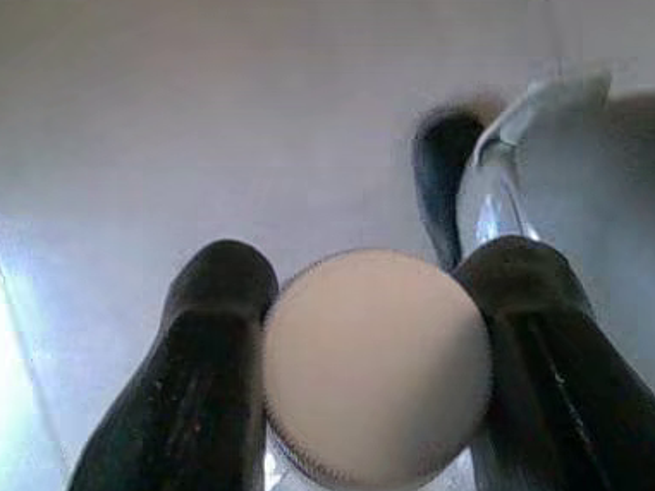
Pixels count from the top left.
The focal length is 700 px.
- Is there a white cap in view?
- Yes
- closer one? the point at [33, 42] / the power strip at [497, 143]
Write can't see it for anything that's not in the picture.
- can't see it
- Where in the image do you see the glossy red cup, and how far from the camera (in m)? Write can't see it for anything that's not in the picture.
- can't see it
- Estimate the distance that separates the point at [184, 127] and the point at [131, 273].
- 0.148 metres
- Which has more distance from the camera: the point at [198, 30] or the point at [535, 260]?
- The point at [198, 30]
